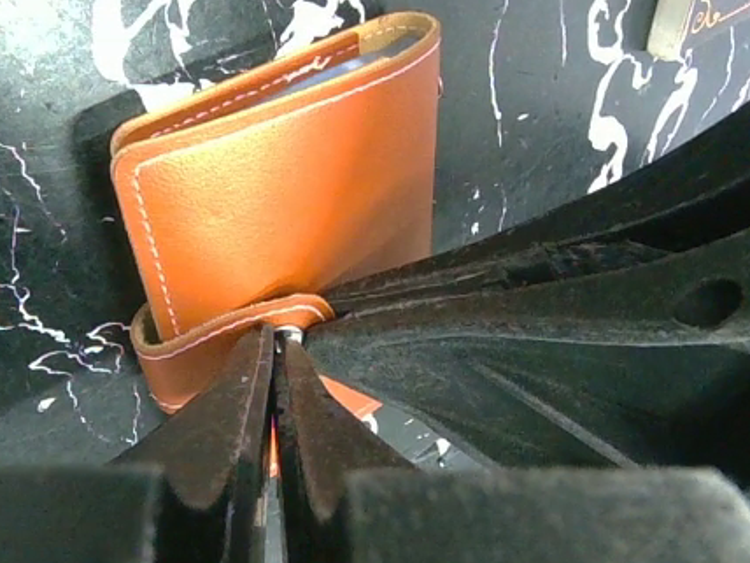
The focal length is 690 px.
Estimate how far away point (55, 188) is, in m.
0.123
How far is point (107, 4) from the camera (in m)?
0.112
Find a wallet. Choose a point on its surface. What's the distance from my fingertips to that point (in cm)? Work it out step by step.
Where the fingertips would meet: pixel (271, 345), depth ≈ 14.9 cm
Wallet: pixel (279, 186), depth ≈ 13.1 cm
Forward = object depth - fingertip depth = 13.1 - 14.9 = -1.8 cm
Right of the fingertips ≈ 0.2 cm
Down from the fingertips ≈ -3.2 cm
Straight-line distance = √(forward² + right² + down²) = √((-1.8)² + 0.2² + (-3.2)²) = 3.7 cm
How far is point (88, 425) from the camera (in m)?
0.158
